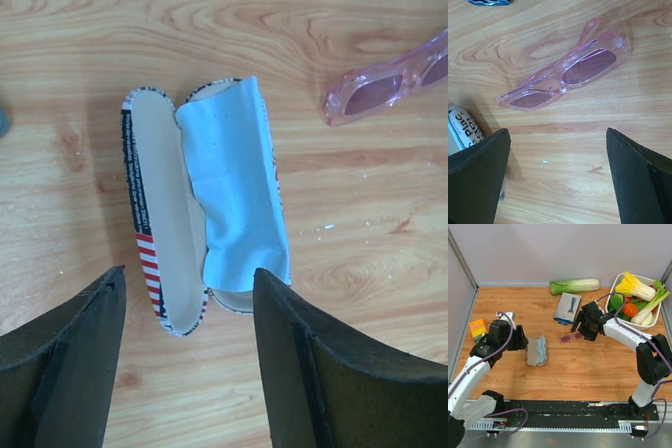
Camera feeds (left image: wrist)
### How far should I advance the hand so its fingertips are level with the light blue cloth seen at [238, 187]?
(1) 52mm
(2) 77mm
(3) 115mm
(3)

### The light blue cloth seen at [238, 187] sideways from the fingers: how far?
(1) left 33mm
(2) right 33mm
(2)

